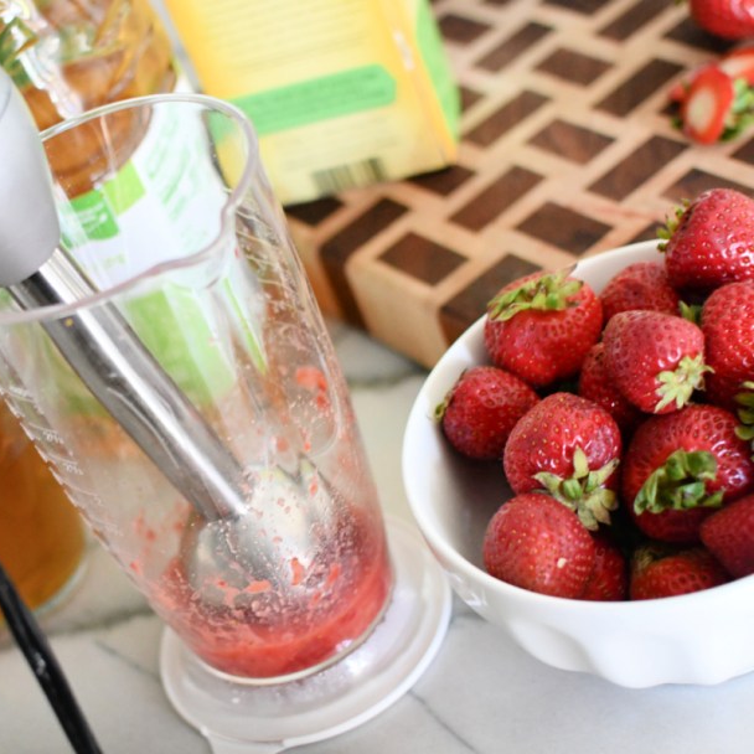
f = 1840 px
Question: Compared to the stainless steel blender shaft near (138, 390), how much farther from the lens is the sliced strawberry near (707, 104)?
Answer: 15.6 cm

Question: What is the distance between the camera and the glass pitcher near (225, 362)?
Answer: 58.6 cm

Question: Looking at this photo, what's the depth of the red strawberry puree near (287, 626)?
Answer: 61.7 cm

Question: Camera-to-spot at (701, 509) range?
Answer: 55.8 cm

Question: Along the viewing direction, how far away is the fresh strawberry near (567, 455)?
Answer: 56.9 cm

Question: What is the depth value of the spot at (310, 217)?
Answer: 78.7 cm

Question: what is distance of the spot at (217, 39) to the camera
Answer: 74.7 cm

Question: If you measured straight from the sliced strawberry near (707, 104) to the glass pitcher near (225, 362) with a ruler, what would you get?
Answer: 25.4 cm

